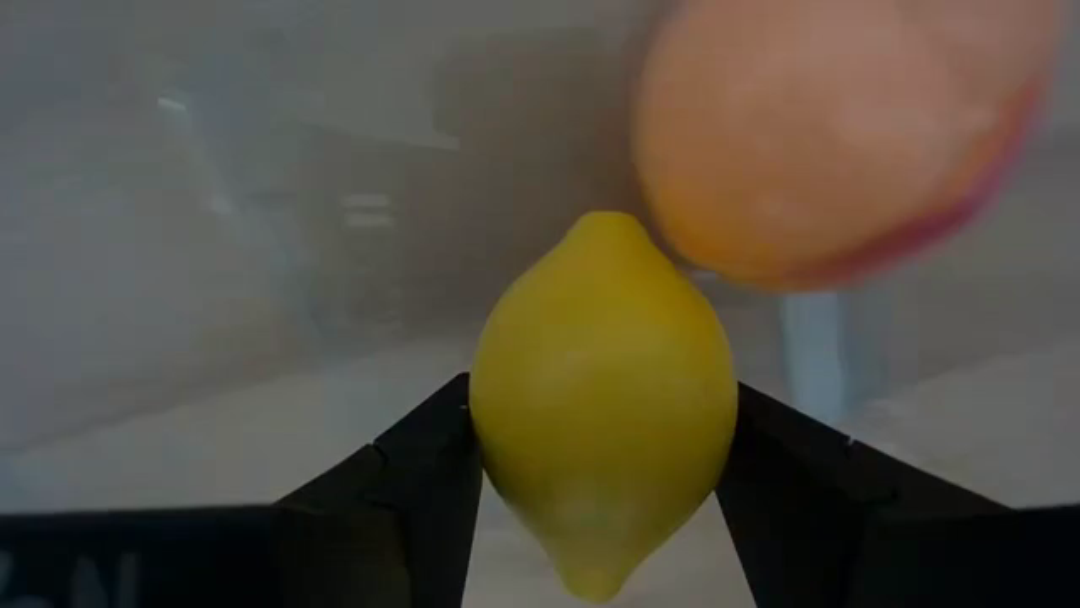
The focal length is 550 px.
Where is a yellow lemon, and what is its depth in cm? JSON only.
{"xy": [601, 387], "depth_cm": 7.6}
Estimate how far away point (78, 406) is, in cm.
12.6
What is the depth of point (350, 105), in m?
0.103
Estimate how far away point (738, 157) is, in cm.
7.3
